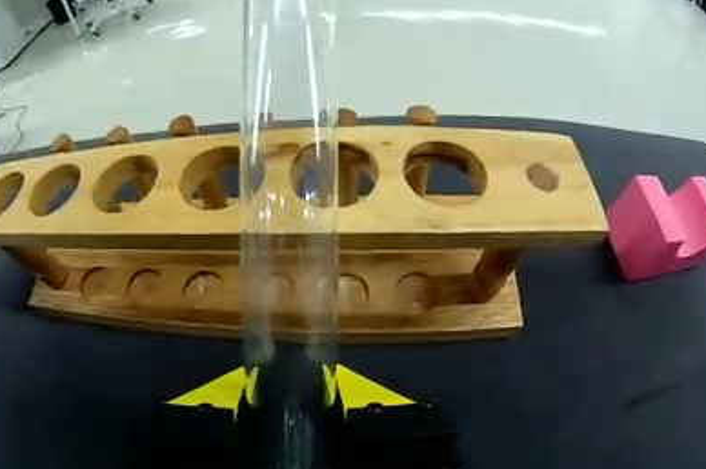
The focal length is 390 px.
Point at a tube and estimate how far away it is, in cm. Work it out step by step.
Position in the image: (286, 206)
Edge pixels: (241, 258), (337, 258)
Size in pixels = 337 − 241 = 96 px
Physical size ≈ 2.1 cm
Depth = focal length × physical size ÷ size in pixels = 390 × 2.1 ÷ 96 = 8.5 cm
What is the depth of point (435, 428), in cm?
7.1
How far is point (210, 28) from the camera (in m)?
2.025
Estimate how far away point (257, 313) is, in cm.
8.3
